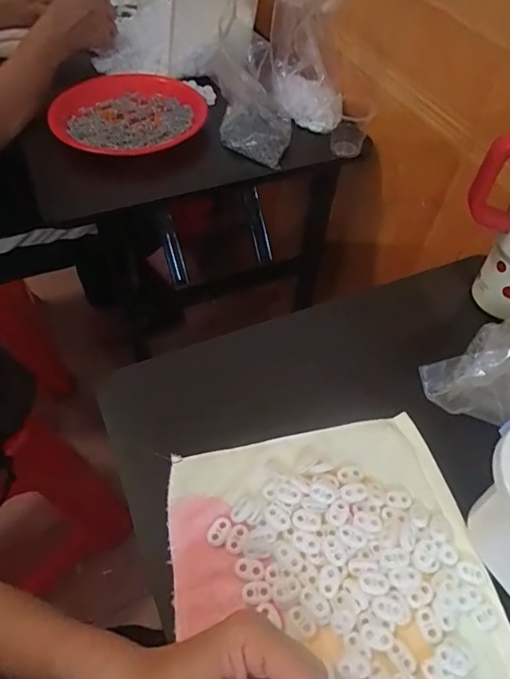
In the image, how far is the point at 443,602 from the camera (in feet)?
1.133

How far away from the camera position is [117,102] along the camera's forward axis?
82.6 centimetres

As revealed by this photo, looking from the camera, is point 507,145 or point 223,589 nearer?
point 223,589

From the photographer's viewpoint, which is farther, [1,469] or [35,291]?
[35,291]

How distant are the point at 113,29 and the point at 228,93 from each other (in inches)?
12.43

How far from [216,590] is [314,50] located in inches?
30.03

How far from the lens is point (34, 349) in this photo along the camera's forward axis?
50.33 inches

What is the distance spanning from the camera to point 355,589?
352mm

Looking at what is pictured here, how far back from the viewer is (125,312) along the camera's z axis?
49.08 inches

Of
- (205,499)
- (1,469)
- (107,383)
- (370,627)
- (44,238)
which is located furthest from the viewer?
(107,383)

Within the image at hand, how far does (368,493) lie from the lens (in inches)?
15.52

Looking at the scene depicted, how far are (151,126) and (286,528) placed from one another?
0.664 metres

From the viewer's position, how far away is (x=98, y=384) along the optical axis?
4.361 ft

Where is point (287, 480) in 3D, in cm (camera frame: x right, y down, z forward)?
(2.7, 11.7, 39.6)

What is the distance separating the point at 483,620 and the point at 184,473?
250mm

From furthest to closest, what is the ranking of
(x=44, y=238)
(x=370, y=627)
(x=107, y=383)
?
(x=107, y=383), (x=44, y=238), (x=370, y=627)

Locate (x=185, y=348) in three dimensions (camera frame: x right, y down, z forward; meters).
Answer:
(-0.193, 0.026, 1.332)

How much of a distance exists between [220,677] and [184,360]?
110.6cm

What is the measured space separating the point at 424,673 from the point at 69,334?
3.791 feet

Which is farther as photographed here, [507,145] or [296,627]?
[507,145]

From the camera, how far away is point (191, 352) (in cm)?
134.4

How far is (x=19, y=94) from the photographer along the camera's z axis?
2.746 ft

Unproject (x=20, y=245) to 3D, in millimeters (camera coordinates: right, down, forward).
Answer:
(-468, -187, 954)
